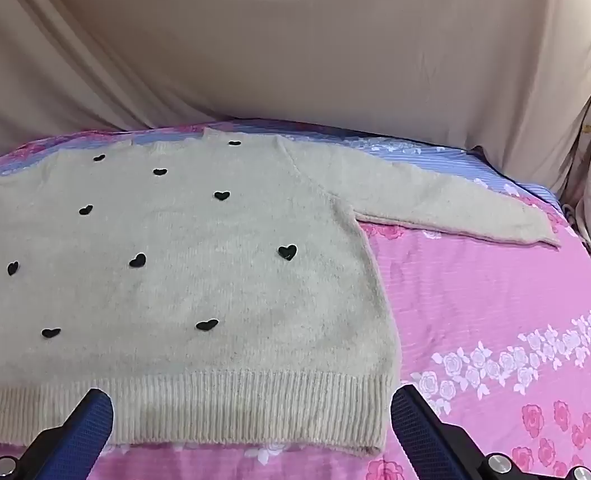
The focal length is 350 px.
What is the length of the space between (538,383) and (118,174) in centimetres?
62.7

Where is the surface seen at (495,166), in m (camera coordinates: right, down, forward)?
(0.437, -0.175, 0.657)

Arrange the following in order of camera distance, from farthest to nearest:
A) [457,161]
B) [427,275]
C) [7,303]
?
[457,161], [427,275], [7,303]

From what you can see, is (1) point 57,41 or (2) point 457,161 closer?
(1) point 57,41

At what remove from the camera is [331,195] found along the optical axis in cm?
50.0

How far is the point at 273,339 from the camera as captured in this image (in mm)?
308

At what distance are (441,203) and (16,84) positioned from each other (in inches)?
31.94

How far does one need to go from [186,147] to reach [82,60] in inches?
11.07

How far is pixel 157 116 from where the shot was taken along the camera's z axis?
24.77 inches

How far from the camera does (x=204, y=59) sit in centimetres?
52.1

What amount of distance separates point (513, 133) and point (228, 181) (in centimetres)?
58.3

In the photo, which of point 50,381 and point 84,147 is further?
point 84,147

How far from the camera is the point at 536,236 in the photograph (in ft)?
1.736

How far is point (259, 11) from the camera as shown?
45.5 centimetres

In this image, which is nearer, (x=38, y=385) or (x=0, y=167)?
(x=38, y=385)

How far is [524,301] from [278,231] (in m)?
0.354

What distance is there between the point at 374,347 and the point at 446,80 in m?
0.521

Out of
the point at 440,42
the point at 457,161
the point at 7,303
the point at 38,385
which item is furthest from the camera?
the point at 457,161

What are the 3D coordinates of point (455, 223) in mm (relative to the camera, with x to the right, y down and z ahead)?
(252, -34, 508)

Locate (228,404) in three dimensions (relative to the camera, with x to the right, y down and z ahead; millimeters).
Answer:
(-52, 130, 250)

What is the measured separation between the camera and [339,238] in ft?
1.382

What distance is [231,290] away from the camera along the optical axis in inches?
13.69

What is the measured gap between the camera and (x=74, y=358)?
0.834ft
